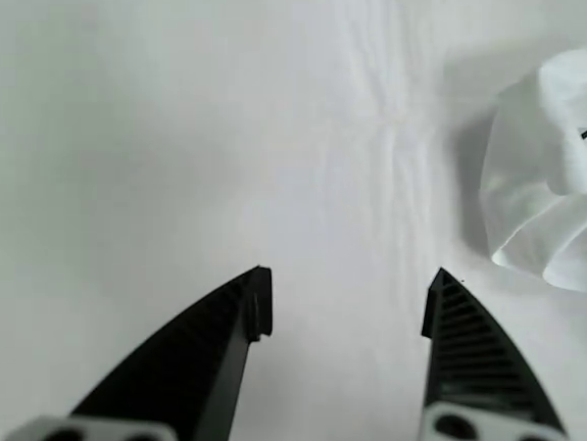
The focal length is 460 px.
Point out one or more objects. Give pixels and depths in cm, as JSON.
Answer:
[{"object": "white shirt", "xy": [553, 176], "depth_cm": 21.2}]

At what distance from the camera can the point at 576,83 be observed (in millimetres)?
210

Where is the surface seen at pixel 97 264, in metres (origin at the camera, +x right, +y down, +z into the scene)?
(-0.115, 0.026, 0.271)

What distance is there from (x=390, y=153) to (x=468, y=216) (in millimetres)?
49

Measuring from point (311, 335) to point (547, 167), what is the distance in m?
0.142

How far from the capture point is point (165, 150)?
249 mm

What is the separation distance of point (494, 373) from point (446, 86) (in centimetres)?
16.3

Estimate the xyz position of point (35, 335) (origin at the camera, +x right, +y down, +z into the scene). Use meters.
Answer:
(-0.161, 0.071, 0.288)

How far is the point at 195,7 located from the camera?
0.231 m

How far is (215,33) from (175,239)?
0.112 m

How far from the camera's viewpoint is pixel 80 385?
0.949ft

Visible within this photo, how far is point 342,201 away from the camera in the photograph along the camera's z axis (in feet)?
0.780

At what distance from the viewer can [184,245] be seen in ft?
0.847

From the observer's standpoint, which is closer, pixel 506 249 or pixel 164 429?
pixel 164 429

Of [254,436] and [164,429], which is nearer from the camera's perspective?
[164,429]

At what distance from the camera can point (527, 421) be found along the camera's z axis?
78 millimetres

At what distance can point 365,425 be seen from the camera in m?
0.259
